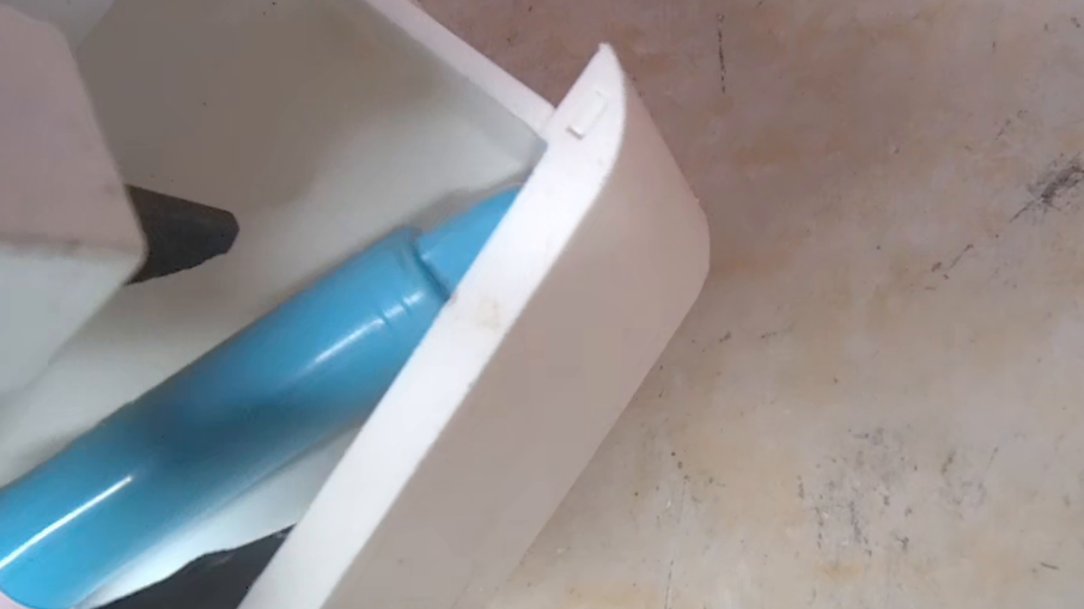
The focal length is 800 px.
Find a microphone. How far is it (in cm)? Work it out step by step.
Pixel: (221, 424)
Edge pixels: (178, 372), (256, 486)
Size in pixels = sqrt((256 - 178)**2 + (486 - 372)**2) = 138 px
True size ~ 3.5 cm
Depth = focal length * true size / size in pixels = 800 * 3.5 / 138 = 20.3 cm
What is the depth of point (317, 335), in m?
0.203
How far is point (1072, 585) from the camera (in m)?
0.294
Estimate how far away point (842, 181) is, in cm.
36.4
